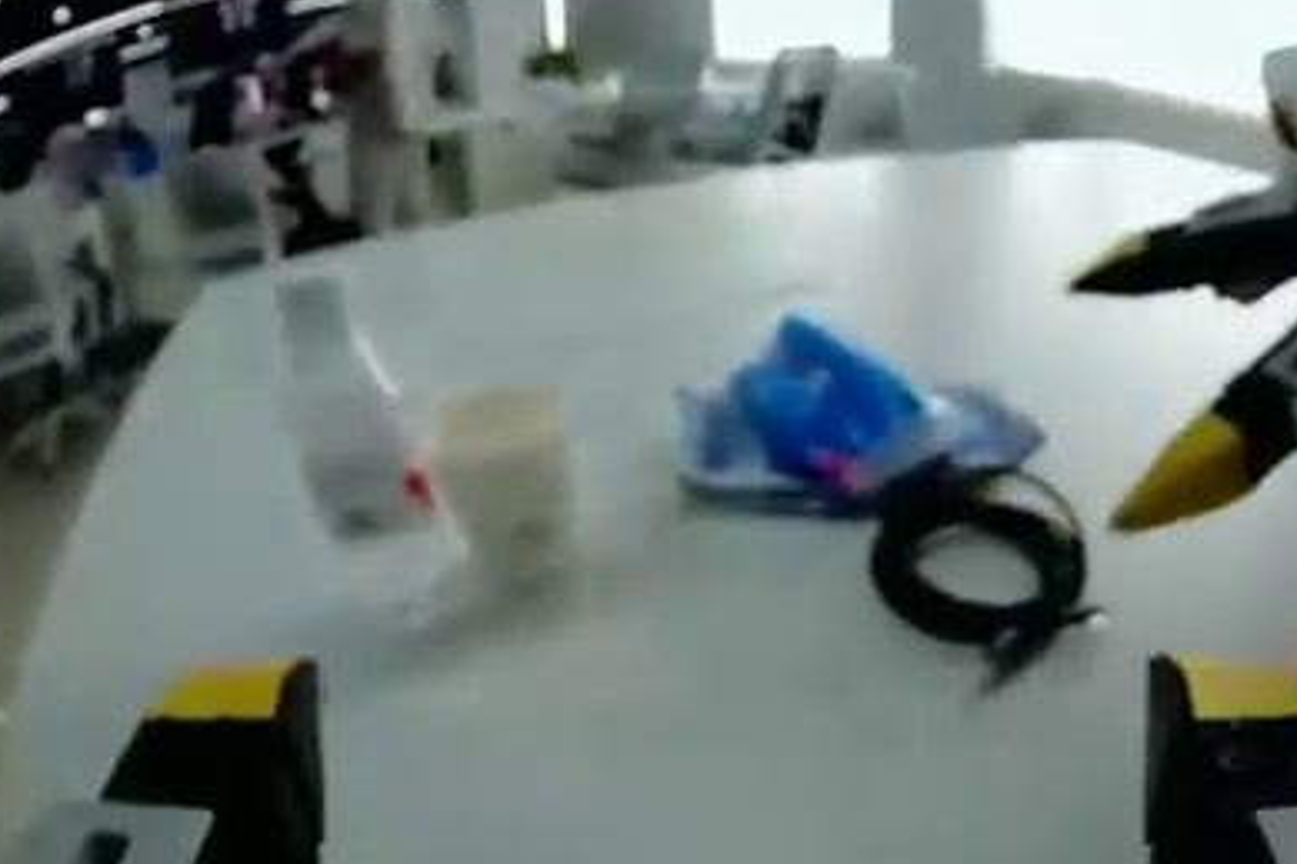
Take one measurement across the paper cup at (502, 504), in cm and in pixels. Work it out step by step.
True span ≈ 10.0 cm
Endpoints: (488, 390), (513, 589)
Apparent span = √((513 − 488)² + (589 − 390)²) = 201 px
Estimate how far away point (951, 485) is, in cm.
37.5
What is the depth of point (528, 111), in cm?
303.6
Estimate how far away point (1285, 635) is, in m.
0.251
